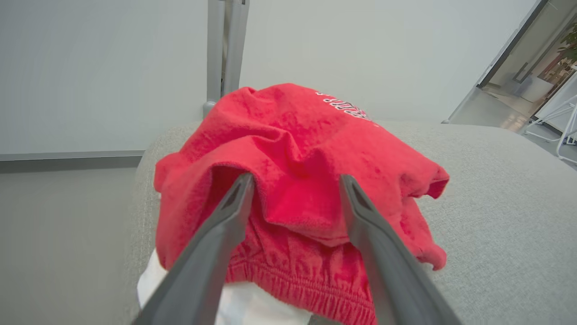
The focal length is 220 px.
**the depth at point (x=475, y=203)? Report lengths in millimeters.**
About 300 mm.

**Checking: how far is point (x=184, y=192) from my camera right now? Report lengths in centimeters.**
I'd say 11.9 cm.

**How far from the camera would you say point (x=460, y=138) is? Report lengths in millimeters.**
Somewhere near 483 mm.

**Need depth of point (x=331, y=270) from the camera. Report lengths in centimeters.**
Approximately 12.5 cm.

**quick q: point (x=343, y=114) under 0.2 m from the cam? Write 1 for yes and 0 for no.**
1

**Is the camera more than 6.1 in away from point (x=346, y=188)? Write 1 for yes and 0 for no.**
0

